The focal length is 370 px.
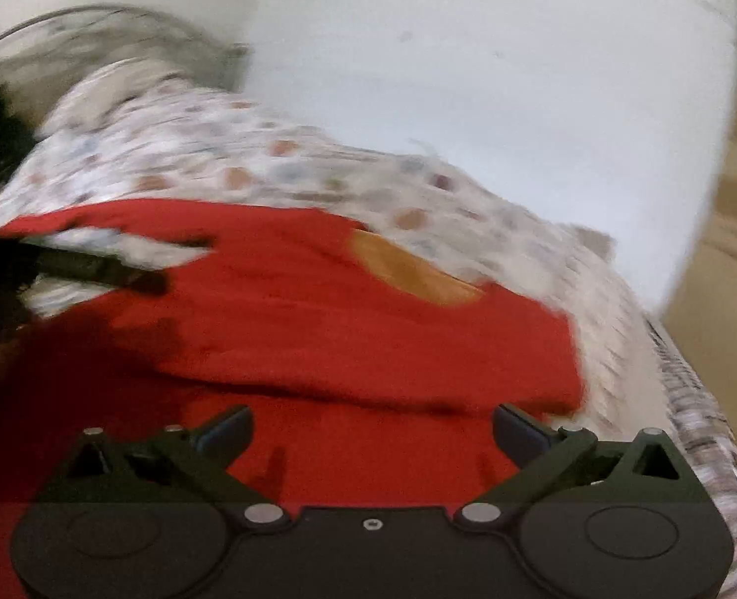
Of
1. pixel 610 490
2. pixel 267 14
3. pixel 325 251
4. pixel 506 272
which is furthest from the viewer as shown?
pixel 267 14

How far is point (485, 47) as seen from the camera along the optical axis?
1.156 meters

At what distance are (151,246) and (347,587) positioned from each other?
16.14 inches

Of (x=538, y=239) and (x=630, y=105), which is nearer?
(x=538, y=239)

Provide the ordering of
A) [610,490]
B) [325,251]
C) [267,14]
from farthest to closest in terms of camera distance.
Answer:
[267,14] → [325,251] → [610,490]

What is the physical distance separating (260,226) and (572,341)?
1.204 ft

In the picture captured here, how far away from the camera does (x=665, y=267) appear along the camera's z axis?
41.95 inches

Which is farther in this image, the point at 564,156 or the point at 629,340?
the point at 564,156

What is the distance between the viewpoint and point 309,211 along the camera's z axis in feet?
1.484

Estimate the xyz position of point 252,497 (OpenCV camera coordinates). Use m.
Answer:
(-0.022, 0.036, 0.059)

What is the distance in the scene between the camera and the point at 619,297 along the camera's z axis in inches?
20.55

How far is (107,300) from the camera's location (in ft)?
0.815

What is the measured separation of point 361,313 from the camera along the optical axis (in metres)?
0.317

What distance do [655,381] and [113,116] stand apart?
1243 mm

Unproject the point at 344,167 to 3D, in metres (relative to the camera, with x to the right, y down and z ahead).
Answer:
(-0.043, -0.234, 0.630)

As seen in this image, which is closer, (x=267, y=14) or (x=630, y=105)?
(x=630, y=105)

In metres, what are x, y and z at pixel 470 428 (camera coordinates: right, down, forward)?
(0.064, 0.080, 0.216)

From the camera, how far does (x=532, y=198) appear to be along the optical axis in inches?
49.73

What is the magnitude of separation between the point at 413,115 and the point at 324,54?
22.02 inches

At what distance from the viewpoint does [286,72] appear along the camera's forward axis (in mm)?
1567

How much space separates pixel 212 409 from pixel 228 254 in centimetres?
19.9

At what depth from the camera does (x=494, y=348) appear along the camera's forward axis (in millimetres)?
319

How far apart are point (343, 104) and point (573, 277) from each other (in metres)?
1.357
